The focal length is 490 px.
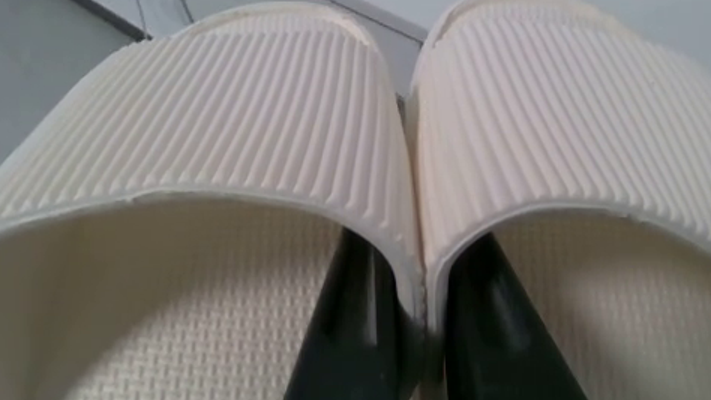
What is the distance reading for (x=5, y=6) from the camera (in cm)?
179.1

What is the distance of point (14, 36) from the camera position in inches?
67.97

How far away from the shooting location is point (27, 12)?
1.776m

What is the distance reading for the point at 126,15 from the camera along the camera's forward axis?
168.7 cm

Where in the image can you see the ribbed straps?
(245, 149)

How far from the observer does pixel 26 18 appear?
1.761 metres
